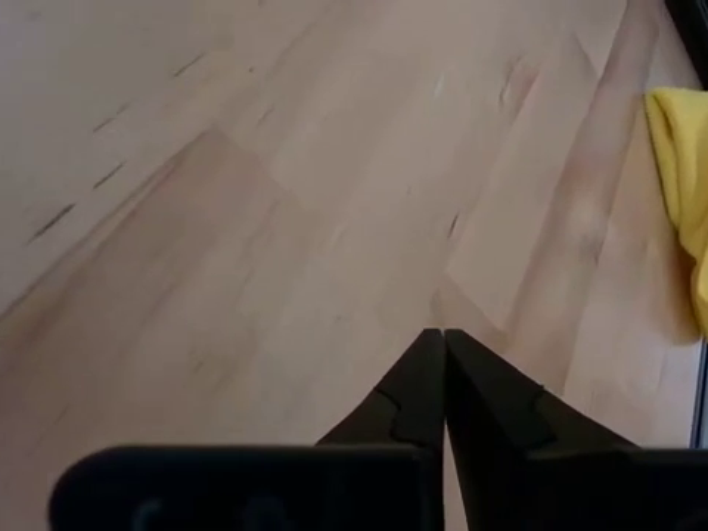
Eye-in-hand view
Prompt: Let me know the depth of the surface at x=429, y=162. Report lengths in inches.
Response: 7.2 inches

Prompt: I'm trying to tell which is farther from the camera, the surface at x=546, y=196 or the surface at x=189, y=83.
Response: the surface at x=546, y=196

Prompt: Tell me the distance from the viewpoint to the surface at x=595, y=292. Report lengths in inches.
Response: 9.6 inches

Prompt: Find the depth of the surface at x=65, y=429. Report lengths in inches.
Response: 4.3 inches

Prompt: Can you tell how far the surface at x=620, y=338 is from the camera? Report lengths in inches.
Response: 10.0 inches

